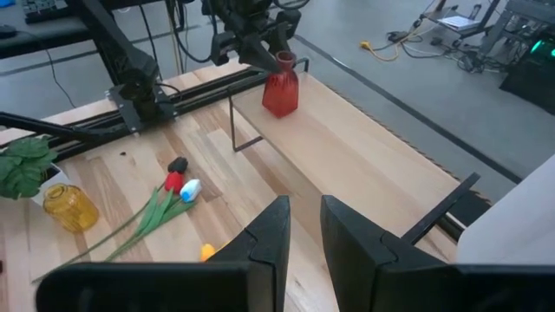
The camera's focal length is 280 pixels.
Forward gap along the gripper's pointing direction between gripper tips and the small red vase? 42.4 centimetres
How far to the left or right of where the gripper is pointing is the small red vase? left by 0.8 centimetres
